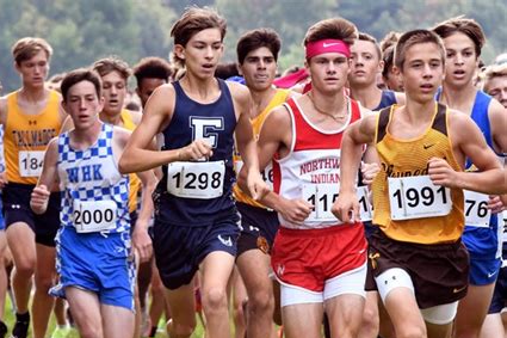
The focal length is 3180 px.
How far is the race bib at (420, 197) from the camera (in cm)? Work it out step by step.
Opposite edges: (388, 197), (451, 198)
Actual size ≈ 33.4 cm
Apparent size = √((451 - 388)² + (198 - 197)²) = 63 px
Distance = focal length × actual size / apparent size = 3180 × 33.4 / 63 = 1685.9 cm
